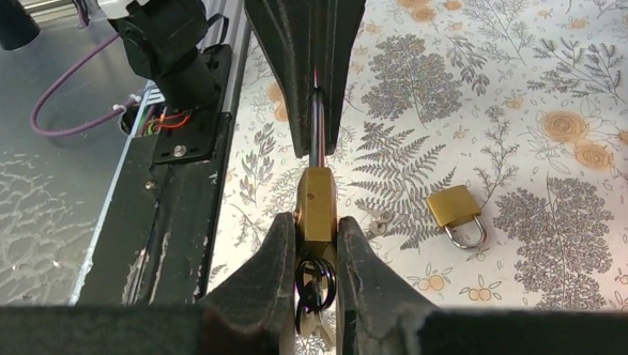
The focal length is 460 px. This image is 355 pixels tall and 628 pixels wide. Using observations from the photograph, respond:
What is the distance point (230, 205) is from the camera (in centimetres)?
46.2

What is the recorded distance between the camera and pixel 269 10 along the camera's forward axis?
0.594 ft

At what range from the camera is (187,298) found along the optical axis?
40.9cm

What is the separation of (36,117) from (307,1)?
0.601m

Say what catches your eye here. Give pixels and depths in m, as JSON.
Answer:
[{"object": "brass padlock", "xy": [315, 206], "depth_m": 0.133}]

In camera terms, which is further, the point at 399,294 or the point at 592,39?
the point at 592,39

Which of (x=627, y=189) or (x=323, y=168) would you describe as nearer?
(x=323, y=168)

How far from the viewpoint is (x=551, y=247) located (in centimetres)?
36.0

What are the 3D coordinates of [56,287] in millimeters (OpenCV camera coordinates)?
(-247, 105, 447)

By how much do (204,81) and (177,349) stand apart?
53.5 cm

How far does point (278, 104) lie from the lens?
0.539 m

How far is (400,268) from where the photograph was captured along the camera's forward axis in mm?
379

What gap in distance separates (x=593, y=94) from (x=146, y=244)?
45.8 centimetres

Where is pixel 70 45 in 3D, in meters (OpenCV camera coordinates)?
(-0.392, -0.213, 0.741)

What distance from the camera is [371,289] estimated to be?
8.7 centimetres

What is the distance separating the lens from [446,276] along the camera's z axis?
14.40 inches

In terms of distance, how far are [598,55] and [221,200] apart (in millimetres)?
416
